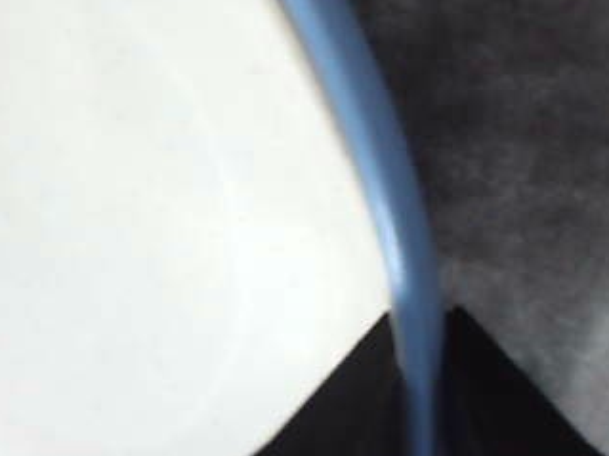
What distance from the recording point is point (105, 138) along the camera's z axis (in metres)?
0.16

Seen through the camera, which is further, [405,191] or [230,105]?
[230,105]

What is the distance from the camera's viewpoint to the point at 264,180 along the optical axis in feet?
0.47

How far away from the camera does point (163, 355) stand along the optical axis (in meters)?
0.17

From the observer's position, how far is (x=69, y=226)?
178mm

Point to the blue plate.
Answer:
(350, 60)

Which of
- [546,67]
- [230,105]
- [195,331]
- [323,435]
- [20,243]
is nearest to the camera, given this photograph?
[323,435]

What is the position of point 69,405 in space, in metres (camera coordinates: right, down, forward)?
(-0.049, 0.037, 0.198)

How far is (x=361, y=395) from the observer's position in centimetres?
9.8

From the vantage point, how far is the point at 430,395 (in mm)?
106

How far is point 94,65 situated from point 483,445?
0.10 m

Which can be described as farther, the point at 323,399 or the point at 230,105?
the point at 230,105

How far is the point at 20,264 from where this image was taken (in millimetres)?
191

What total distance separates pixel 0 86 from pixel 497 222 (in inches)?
3.93

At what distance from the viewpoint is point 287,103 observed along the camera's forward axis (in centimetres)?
13.3

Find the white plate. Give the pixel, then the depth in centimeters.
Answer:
(44, 155), 17.4 centimeters

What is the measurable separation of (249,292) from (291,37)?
6.9 cm

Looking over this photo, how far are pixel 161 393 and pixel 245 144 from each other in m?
0.06

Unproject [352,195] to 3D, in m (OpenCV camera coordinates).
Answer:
(0.007, -0.005, 0.131)
